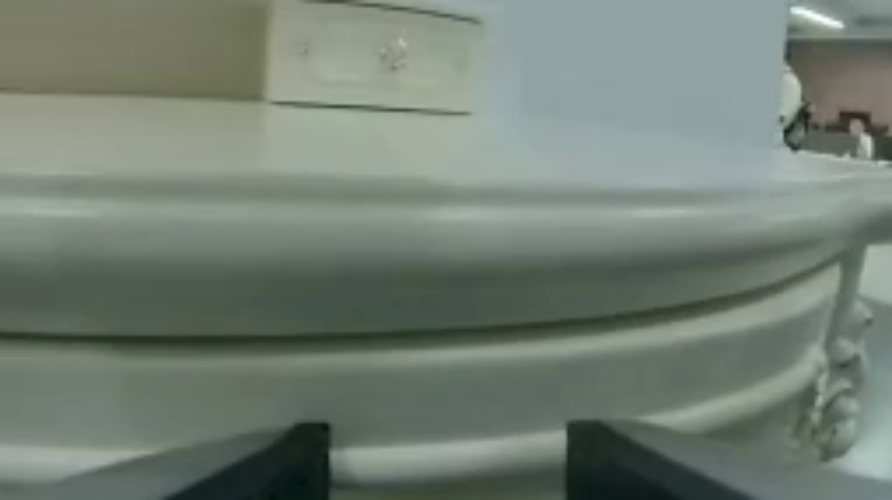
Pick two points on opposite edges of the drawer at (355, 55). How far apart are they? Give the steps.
True size ≈ 16.3 cm
Endpoints: (272, 50), (478, 64)
Size in pixels = √((478 − 272)² + (64 − 50)²) = 206 px
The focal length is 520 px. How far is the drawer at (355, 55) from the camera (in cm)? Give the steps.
Depth = focal length × true size / size in pixels = 520 × 16.3 / 206 = 41.1 cm
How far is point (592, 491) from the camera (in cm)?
8.3
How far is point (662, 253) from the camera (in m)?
0.11
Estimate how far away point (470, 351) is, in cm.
10.2
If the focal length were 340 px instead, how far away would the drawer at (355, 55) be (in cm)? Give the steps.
Depth = focal length × true size / size in pixels = 340 × 16.3 / 206 = 26.9 cm
